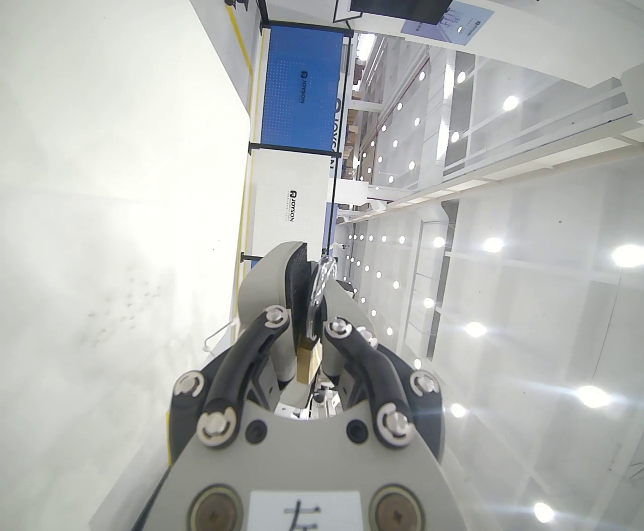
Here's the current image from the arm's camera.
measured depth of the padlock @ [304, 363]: 14 cm
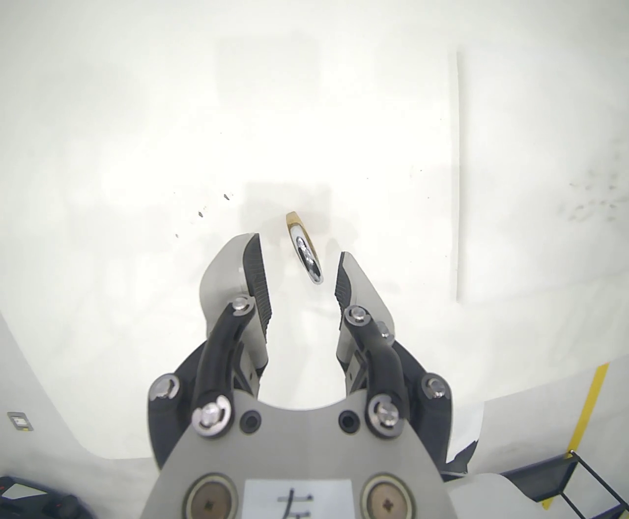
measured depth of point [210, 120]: 15 cm
